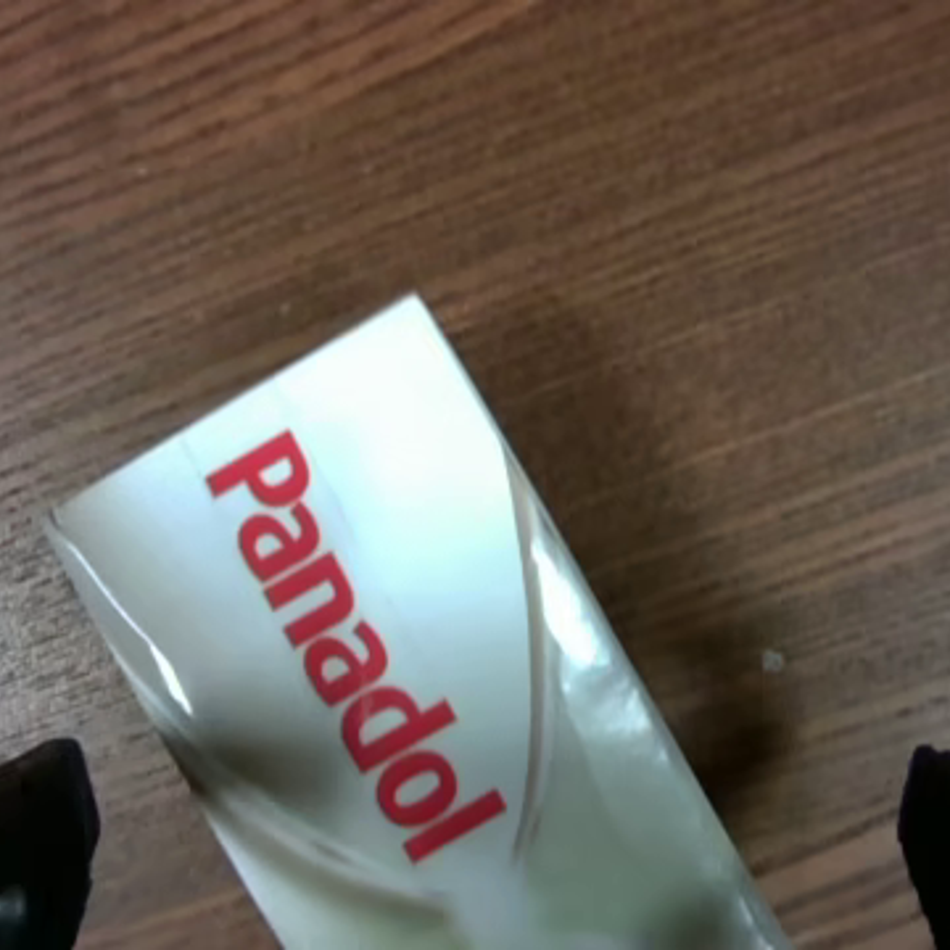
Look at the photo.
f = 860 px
Side of the white carton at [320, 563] with respect to the end effector: left or right? left
On the wrist camera, does the arm need to shift up or down to be pointed dead at the white carton? up
